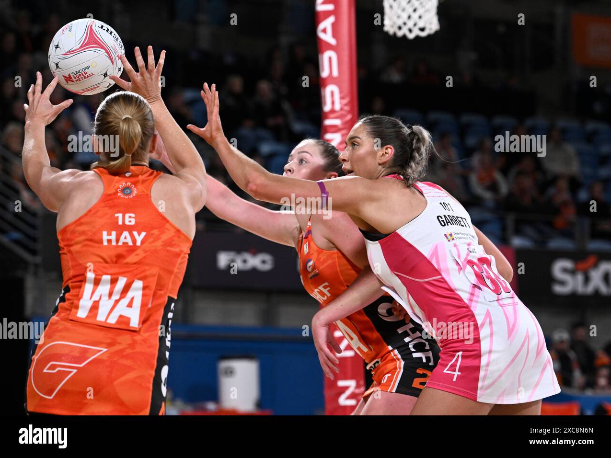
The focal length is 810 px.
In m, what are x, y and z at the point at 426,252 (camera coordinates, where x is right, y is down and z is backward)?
(0.51, 0.10, -3.39)

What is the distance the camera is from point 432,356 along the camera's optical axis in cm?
388

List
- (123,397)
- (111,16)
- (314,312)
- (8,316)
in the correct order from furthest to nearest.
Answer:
(111,16), (314,312), (8,316), (123,397)

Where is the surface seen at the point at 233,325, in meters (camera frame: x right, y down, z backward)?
(-0.93, 1.23, -10.38)

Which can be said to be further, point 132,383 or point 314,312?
point 314,312

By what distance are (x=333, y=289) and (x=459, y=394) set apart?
104 centimetres

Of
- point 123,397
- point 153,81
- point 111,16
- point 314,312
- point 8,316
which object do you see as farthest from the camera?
point 111,16

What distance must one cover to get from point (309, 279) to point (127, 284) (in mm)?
1274

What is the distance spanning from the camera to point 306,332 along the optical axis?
6.32 metres

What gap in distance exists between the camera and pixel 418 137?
3.79 meters

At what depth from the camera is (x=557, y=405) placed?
985 cm

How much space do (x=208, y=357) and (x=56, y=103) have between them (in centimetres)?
386

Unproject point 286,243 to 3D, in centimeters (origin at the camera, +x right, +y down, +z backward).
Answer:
(-11, 8, -466)

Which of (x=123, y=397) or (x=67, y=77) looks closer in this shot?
(x=123, y=397)

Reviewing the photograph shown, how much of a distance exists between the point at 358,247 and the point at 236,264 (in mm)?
6371

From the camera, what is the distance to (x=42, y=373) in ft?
9.80

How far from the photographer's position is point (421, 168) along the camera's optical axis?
3779 mm

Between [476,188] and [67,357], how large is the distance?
37.1 ft

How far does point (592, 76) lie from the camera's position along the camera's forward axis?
19.0m

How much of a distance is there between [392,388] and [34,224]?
672 cm

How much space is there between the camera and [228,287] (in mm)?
10329

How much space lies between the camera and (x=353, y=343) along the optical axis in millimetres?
4152

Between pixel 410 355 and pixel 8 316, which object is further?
pixel 8 316
